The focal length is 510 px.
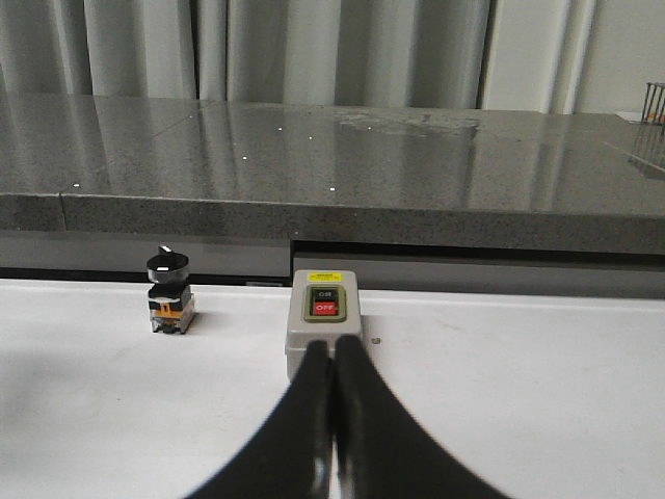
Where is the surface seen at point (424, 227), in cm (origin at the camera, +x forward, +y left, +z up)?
(50.1, -9.3, 1.0)

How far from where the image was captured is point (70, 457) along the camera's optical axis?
0.330 m

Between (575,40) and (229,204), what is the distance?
0.854 metres

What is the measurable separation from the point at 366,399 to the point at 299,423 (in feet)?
0.042

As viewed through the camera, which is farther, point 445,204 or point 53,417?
point 445,204

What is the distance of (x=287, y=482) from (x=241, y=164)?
1.900 feet

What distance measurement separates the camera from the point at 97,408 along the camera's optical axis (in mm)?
371

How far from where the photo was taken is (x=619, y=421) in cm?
37.6

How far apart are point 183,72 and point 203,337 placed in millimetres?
719

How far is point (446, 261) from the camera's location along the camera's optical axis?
0.530 m

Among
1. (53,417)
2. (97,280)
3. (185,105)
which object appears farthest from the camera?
(185,105)

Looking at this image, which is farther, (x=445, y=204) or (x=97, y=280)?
(x=97, y=280)

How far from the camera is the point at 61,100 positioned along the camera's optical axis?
0.983 metres

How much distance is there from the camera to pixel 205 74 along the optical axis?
40.25 inches

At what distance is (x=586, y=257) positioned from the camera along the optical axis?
525mm

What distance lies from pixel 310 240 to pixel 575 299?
0.282m

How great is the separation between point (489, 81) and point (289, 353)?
86.1cm

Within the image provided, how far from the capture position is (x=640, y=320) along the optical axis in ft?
1.659

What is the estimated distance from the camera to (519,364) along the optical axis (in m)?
0.433

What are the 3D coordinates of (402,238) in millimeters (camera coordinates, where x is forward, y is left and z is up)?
(506, -73, -1)

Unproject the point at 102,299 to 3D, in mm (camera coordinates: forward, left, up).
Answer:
(505, 222, -61)

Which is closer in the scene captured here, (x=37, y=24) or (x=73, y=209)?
(x=73, y=209)

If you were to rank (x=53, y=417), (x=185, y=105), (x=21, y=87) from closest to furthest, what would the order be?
(x=53, y=417), (x=185, y=105), (x=21, y=87)
